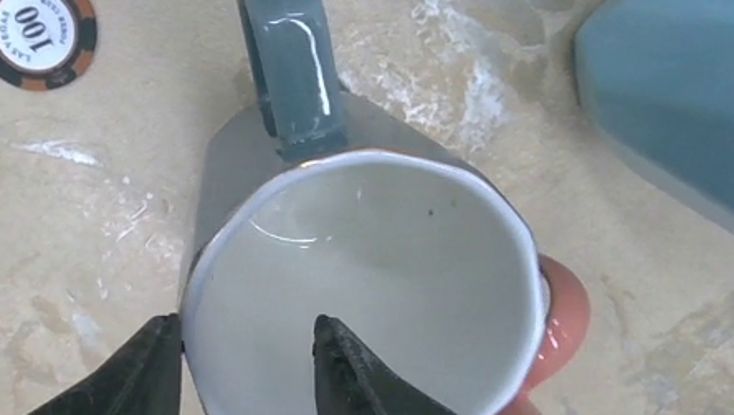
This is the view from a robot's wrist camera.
| closest to lens, the light blue mug at (696, 55) or point (93, 210) | The light blue mug at (696, 55). |
| nearer item, the grey mug at (367, 286) vs the poker chip at (33, 27) | The grey mug. |
| point (419, 47) depth (from camera) | 25.7 centimeters. |
| depth order point (313, 9) vs point (65, 91) - farther | Point (65, 91). |
| direct distance point (490, 205)–the grey mug at (367, 286) | 4.9 centimeters. |
| depth of point (490, 205) | 15.3 centimeters. |
| camera range to point (594, 113) | 25.1 centimeters. |
